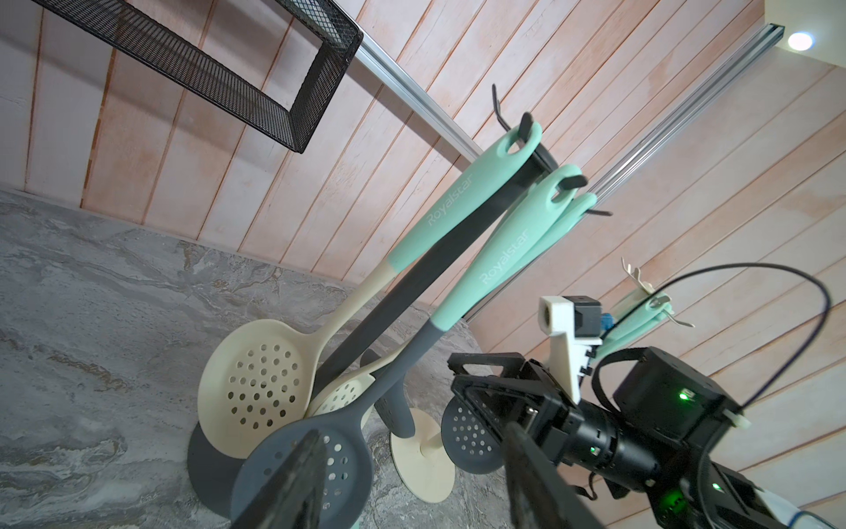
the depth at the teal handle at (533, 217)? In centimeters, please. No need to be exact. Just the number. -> 15
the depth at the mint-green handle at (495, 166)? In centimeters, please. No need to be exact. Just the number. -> 16
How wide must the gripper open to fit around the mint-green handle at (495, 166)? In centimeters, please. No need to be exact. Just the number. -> 2
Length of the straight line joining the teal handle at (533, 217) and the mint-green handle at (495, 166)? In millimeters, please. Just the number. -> 32
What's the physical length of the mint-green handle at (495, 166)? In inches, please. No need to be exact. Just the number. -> 5
